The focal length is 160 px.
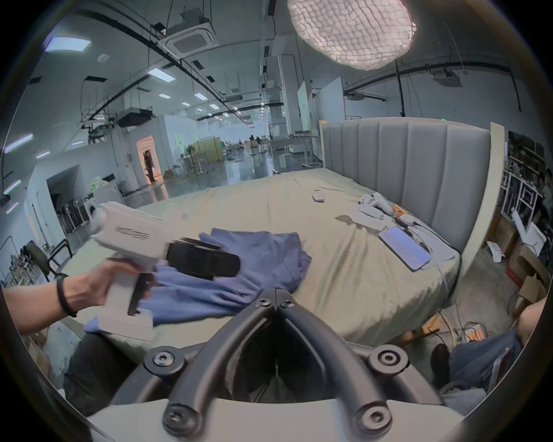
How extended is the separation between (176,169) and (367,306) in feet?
24.231

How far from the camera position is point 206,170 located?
537.1 centimetres

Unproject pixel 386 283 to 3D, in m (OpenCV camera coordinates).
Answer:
(0.236, 0.136, 0.286)

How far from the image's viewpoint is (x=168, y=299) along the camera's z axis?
310 mm

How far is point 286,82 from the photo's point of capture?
4.569 meters

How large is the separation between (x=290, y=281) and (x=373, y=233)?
31.1 cm

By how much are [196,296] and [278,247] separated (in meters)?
0.237

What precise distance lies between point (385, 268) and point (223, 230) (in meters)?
0.519

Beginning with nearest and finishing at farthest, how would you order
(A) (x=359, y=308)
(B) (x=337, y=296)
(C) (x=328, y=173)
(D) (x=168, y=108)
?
(A) (x=359, y=308), (B) (x=337, y=296), (C) (x=328, y=173), (D) (x=168, y=108)

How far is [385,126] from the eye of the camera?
0.497 meters

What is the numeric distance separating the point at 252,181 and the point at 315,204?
0.621m

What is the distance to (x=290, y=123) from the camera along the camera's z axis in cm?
532.3

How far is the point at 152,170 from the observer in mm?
5820

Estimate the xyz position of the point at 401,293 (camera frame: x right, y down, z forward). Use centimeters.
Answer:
(25.7, 14.9, 25.3)

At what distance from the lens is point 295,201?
72.2 cm

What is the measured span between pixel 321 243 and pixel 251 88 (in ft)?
27.664

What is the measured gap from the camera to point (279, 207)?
688 millimetres

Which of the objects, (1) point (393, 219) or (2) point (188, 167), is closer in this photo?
(1) point (393, 219)

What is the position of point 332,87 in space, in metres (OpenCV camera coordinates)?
(1.030, -2.482, 2.242)

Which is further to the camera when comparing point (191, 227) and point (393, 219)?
point (191, 227)

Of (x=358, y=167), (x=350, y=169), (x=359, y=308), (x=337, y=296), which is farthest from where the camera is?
(x=350, y=169)

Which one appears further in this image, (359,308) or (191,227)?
(191,227)

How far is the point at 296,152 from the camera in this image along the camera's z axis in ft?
18.884
